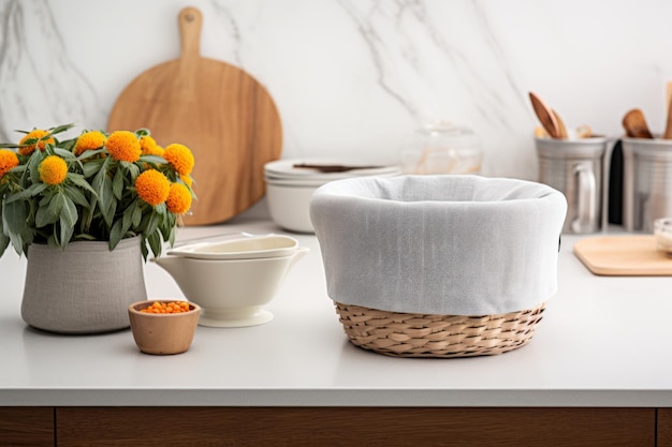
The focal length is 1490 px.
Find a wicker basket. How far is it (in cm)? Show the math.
Location: (438, 332)
Edge pixels: (344, 328), (532, 332)
Size in pixels = √((532 − 344)² + (332 − 328)²) = 188 px
Real size ≈ 20.5 cm
Distance = focal length × real size ÷ size in pixels = 1490 × 20.5 ÷ 188 = 162.5 cm
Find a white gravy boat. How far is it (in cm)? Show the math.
Location: (231, 285)
Edge pixels: (178, 285), (279, 285)
Size in pixels = 279 − 178 = 101 px
Real size ≈ 11.7 cm
Distance = focal length × real size ÷ size in pixels = 1490 × 11.7 ÷ 101 = 172.6 cm
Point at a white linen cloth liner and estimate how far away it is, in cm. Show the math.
Location: (439, 243)
Edge pixels: (319, 239), (557, 246)
Size in pixels = √((557 − 319)² + (246 − 239)²) = 238 px
Real size ≈ 25.5 cm
Distance = focal length × real size ÷ size in pixels = 1490 × 25.5 ÷ 238 = 159.6 cm
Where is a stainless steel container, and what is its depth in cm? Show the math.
Location: (575, 178)
Edge pixels: (564, 139), (593, 232)
Size in pixels = √((593 − 564)² + (232 − 139)²) = 97 px
Real size ≈ 15.0 cm
Distance = focal length × real size ÷ size in pixels = 1490 × 15.0 ÷ 97 = 230.4 cm
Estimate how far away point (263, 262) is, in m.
1.72
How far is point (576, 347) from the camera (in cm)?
167.6
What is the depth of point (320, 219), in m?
1.64
